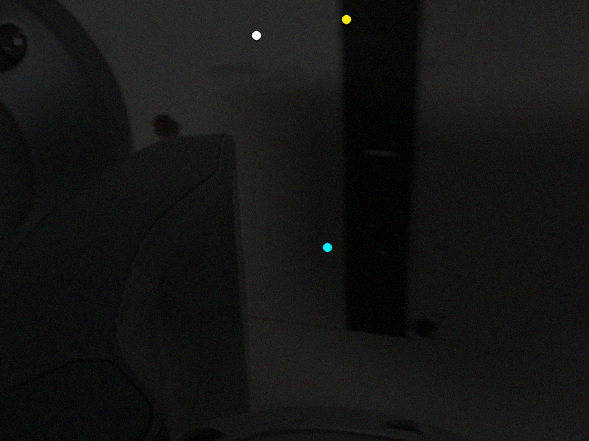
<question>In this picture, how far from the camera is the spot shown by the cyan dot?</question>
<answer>213 mm</answer>
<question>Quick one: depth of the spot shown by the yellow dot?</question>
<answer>170 mm</answer>
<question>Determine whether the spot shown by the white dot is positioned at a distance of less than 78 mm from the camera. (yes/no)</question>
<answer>No</answer>
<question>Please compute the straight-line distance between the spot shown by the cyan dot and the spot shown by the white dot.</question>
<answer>70 mm</answer>
